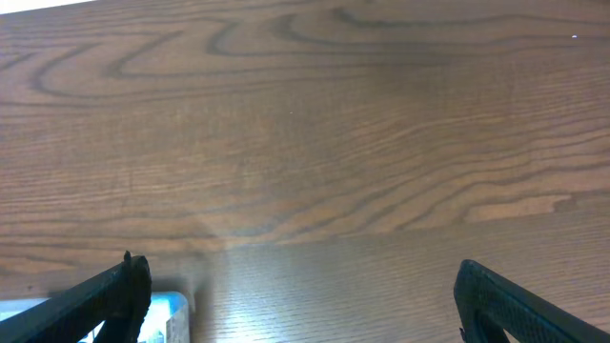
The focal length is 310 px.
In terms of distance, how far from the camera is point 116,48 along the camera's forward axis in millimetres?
405

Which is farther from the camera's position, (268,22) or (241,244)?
(268,22)

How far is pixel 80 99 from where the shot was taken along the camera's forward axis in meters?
0.399

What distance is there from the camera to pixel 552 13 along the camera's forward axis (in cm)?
37.7

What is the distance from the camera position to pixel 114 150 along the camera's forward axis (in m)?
0.388

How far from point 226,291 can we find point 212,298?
1.9 cm

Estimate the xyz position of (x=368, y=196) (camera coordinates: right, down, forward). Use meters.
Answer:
(0.077, 0.031, 0.362)

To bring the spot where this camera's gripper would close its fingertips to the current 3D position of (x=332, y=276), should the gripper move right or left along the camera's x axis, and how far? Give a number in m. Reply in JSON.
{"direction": "right", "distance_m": 0.034}

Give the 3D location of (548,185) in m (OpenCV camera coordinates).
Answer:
(0.283, 0.017, 0.352)

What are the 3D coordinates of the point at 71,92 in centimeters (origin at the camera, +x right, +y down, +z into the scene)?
(-30.2, -10.1, 40.1)

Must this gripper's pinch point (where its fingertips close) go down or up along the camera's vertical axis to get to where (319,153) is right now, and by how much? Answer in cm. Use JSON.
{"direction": "up", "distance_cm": 5.4}

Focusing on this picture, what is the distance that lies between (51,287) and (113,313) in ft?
1.308

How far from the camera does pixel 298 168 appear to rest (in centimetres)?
37.1

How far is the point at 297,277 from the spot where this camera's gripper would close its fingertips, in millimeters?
275

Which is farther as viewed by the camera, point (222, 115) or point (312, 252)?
point (222, 115)

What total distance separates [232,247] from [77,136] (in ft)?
0.810

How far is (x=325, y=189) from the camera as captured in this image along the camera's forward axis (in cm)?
36.6

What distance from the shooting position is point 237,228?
1.202 feet

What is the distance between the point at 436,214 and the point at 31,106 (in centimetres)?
52.9

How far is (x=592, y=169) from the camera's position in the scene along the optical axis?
0.351 m

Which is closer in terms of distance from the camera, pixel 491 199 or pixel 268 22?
pixel 491 199

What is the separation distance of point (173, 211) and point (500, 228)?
1.254 ft

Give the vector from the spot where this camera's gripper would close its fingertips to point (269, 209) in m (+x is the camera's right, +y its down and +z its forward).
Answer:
(-0.039, 0.011, 0.272)

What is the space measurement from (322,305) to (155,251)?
8.15 inches

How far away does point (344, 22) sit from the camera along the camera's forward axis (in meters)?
0.391
